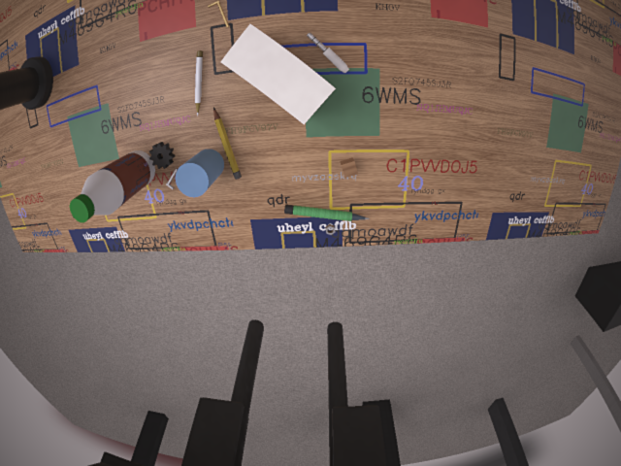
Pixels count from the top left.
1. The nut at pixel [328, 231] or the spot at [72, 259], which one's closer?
The nut at pixel [328, 231]
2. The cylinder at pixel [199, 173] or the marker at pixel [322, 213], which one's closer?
The cylinder
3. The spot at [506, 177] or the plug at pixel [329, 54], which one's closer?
The plug at pixel [329, 54]
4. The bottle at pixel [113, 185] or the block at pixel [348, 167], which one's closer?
The bottle
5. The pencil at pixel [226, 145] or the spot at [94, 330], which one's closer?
The pencil at pixel [226, 145]
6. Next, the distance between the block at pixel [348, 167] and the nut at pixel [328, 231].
Around 10.5cm
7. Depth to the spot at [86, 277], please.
Around 153.9cm
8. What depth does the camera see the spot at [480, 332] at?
Around 172.2cm
